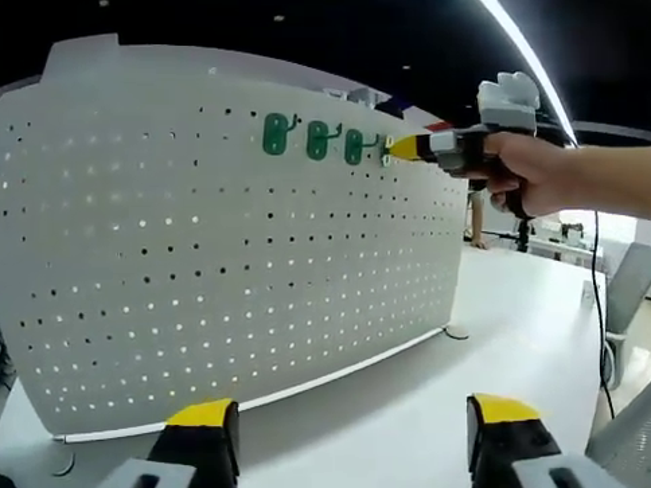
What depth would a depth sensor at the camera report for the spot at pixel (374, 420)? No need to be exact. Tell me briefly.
The camera is 29cm from the spot at pixel (374, 420).
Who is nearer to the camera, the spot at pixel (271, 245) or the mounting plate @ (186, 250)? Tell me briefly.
That would be the mounting plate @ (186, 250).
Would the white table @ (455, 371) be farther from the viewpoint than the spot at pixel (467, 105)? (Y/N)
N
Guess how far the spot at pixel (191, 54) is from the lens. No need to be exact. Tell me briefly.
The spot at pixel (191, 54) sits about 210cm away.
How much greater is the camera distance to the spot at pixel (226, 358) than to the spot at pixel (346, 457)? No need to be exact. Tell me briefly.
The spot at pixel (226, 358) sits 5cm further back.
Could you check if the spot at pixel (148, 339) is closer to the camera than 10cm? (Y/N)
N
